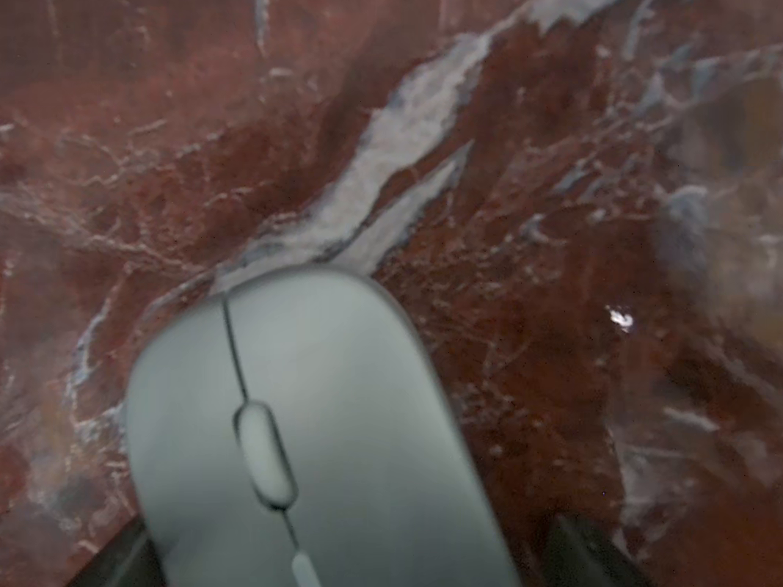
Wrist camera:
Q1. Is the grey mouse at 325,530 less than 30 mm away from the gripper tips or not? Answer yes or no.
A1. Yes.

